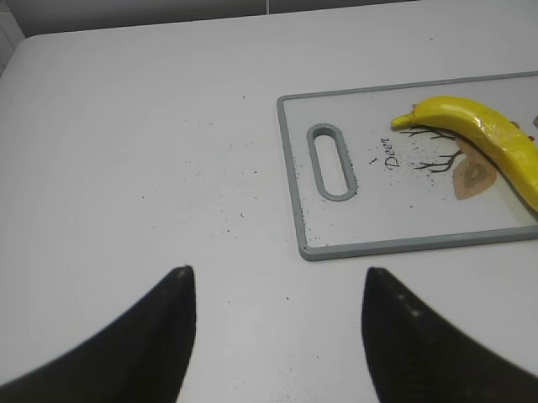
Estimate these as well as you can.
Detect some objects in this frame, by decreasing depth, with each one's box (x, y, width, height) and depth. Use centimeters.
white cutting board: [278, 73, 260, 186]; 40.7 cm
yellow banana: [391, 96, 147, 116]; 40.7 cm

